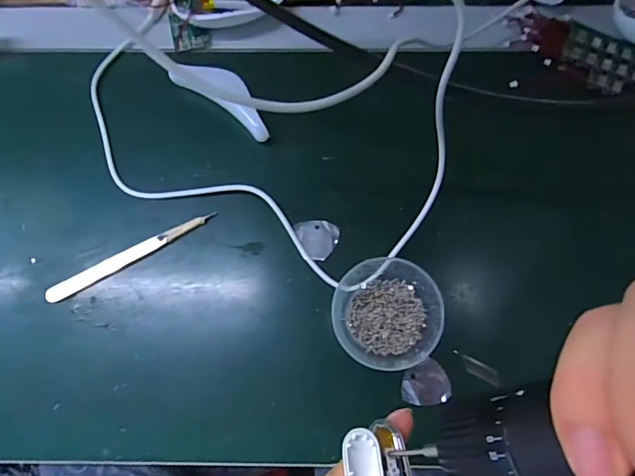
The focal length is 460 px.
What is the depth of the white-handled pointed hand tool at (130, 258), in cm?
32.4
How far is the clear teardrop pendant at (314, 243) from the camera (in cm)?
32.5
